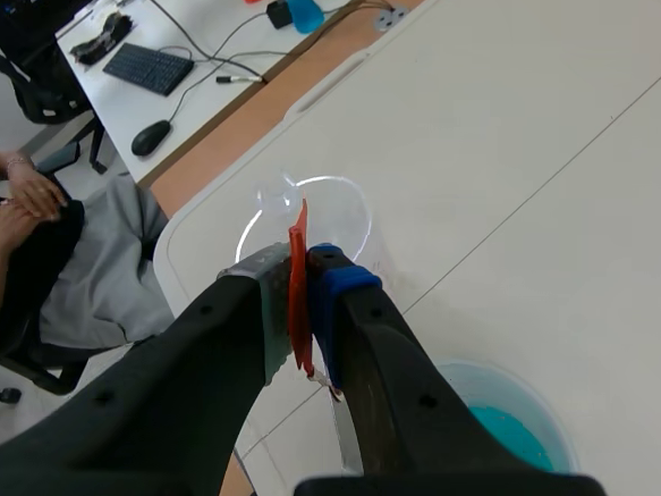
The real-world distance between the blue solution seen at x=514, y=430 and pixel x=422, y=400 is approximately 193 millimeters.
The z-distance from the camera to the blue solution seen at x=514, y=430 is 225 millimeters.
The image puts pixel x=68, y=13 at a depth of 1179 millimeters.
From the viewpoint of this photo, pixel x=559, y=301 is 275 millimeters away.
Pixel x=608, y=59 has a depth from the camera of 350 millimeters.
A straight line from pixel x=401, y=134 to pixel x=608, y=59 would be 178 millimeters long.
